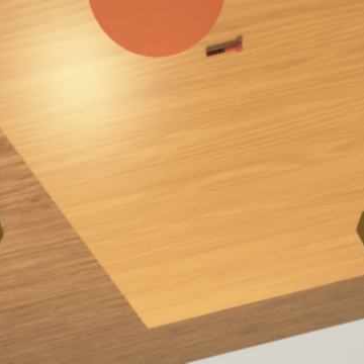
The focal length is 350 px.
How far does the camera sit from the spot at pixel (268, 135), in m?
0.353m
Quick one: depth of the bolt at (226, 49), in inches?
10.6in
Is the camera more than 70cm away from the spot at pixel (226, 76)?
No
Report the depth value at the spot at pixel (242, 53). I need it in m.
0.279m
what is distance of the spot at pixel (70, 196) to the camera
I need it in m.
0.371m
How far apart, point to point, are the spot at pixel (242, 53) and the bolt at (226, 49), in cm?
1.7cm
